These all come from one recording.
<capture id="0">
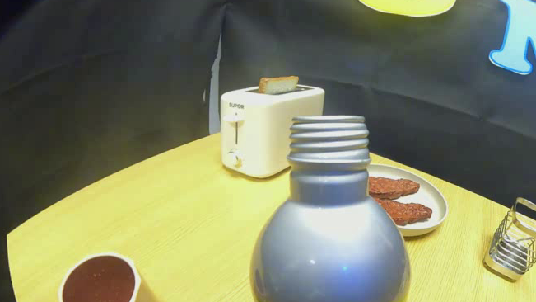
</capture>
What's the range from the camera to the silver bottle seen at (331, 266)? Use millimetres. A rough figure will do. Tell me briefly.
It's roughly 71 mm from the lens.

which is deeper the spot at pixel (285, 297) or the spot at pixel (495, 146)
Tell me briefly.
Farther: the spot at pixel (495, 146)

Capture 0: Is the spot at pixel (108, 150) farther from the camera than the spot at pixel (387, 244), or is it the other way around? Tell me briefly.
It would be the spot at pixel (108, 150).

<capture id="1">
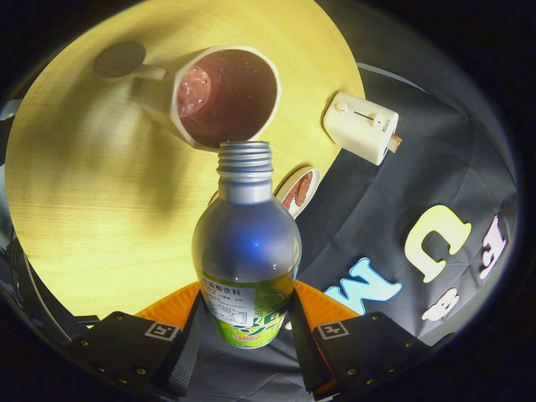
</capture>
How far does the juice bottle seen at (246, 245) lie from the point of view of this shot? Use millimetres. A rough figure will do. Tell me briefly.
Close to 80 mm.

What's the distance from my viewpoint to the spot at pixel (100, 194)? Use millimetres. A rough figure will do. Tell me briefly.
Estimated at 147 mm.

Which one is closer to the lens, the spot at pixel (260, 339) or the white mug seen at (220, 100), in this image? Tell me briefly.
Pretty sure it's the spot at pixel (260, 339).

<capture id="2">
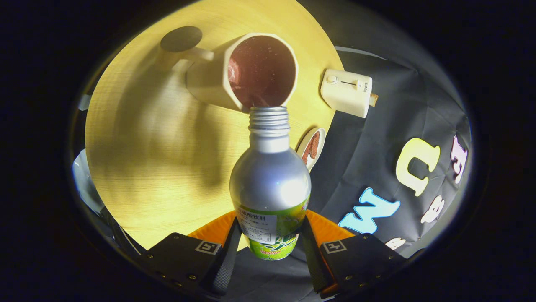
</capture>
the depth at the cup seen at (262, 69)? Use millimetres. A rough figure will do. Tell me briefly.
About 138 mm.

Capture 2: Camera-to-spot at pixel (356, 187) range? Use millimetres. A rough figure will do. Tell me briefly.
It's roughly 640 mm from the lens.

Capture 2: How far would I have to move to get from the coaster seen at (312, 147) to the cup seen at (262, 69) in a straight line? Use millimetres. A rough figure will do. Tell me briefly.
About 383 mm.

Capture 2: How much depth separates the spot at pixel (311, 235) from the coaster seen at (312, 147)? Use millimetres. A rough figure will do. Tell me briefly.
The coaster seen at (312, 147) is farther by 385 mm.

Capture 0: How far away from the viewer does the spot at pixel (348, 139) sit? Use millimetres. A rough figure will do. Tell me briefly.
Around 84 mm.

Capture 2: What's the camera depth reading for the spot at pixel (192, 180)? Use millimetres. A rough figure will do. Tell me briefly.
204 mm from the camera.

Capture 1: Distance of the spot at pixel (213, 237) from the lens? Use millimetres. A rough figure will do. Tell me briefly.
Around 83 mm.

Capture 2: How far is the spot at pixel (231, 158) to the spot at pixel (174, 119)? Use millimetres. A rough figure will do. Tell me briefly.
About 138 mm apart.

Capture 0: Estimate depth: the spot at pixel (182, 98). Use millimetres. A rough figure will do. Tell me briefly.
Depth: 1072 mm.

